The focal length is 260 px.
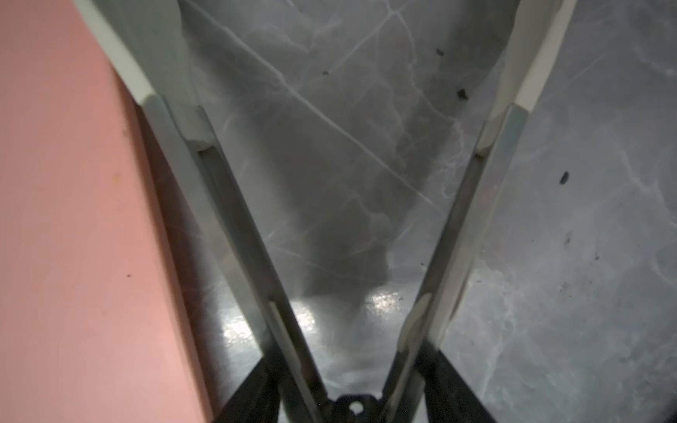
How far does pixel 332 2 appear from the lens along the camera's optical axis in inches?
3.82

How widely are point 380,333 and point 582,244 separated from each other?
112 millimetres

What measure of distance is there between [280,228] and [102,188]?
0.064 m

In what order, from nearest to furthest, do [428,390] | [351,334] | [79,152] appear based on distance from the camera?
1. [428,390]
2. [79,152]
3. [351,334]

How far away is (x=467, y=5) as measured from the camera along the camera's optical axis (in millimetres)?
101

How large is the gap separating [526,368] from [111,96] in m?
0.223

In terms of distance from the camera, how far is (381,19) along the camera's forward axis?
0.327 ft

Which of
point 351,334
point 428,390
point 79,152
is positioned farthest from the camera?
point 351,334

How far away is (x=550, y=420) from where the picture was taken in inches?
5.88

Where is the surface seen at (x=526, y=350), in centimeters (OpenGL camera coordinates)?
(10.3, -7.2, -13.7)

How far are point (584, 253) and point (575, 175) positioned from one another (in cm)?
4.1

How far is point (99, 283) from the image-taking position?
10.5 cm

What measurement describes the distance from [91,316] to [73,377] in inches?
1.05

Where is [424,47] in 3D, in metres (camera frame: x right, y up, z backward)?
(0.035, 0.062, -0.103)

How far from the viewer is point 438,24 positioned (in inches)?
4.00

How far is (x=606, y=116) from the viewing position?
0.116 meters

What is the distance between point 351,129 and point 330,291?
0.068 meters

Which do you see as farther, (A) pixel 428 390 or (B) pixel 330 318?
(B) pixel 330 318

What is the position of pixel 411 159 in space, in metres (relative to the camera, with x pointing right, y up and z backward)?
(0.032, 0.021, -0.111)

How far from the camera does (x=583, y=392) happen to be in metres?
0.148

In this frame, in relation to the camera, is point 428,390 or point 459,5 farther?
point 459,5

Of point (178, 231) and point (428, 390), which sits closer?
point (428, 390)

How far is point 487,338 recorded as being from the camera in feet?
0.437
